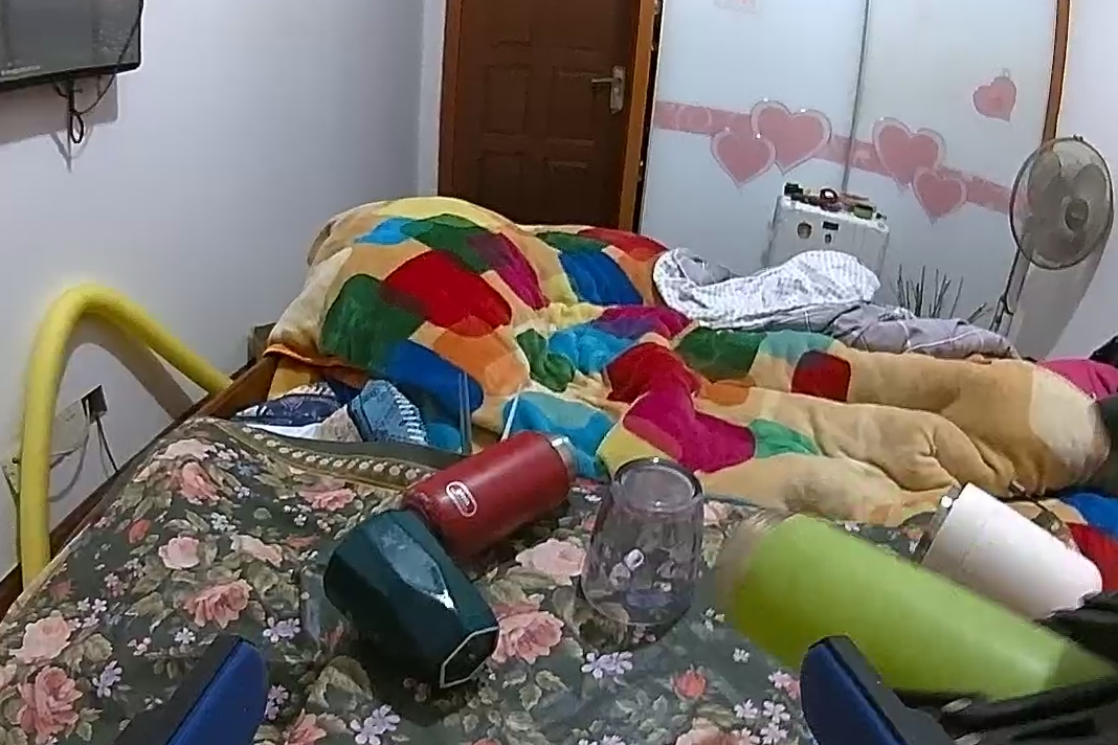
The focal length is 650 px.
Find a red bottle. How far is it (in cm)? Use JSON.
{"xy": [491, 493], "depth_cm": 41.3}
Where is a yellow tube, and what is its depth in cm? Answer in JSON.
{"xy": [51, 393], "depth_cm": 97.3}
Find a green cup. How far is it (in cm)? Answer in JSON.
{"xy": [899, 613], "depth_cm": 19.5}
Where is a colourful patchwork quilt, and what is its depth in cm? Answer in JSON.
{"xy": [638, 352], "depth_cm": 84.0}
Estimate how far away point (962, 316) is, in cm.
197.9
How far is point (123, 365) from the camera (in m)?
1.253
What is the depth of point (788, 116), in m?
1.847
